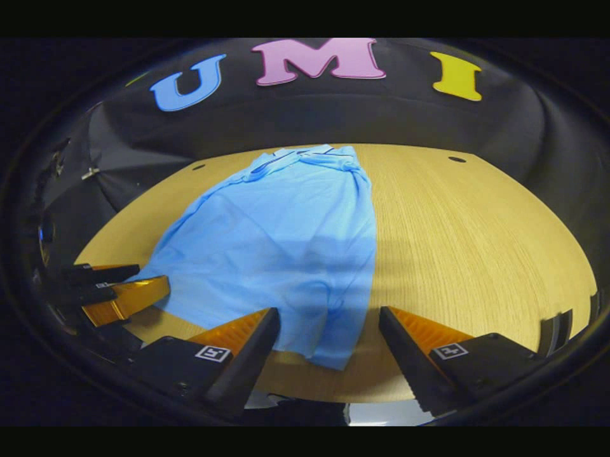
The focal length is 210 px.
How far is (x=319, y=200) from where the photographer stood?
31.3 cm

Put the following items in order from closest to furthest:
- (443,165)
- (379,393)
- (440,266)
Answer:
(379,393), (440,266), (443,165)

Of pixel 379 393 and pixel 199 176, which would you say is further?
pixel 199 176

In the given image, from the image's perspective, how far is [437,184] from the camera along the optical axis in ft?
1.11

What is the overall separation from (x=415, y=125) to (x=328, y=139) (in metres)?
0.29

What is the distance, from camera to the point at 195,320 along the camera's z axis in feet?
0.54

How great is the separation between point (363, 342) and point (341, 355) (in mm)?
21

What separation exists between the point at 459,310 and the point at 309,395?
148 millimetres

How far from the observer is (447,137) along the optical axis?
0.53 metres

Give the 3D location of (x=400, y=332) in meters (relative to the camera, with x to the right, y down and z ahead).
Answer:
(0.055, 0.067, 0.098)

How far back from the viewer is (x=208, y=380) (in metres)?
0.05

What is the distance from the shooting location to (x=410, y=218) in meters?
0.26

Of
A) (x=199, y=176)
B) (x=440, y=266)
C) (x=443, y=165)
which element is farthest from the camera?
(x=199, y=176)

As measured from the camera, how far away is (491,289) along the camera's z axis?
0.14 metres

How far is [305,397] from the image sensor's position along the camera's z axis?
101mm

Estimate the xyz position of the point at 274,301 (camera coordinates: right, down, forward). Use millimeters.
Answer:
(-27, 72, 173)

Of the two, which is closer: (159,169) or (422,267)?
(422,267)

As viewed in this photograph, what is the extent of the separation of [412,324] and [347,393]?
0.07 meters

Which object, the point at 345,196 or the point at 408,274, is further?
the point at 345,196

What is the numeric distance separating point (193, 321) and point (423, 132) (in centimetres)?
77.3

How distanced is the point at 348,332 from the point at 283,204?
23.3 cm

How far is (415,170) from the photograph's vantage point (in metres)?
0.40

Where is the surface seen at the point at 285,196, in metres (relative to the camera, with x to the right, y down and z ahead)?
(-0.032, -0.061, 0.344)
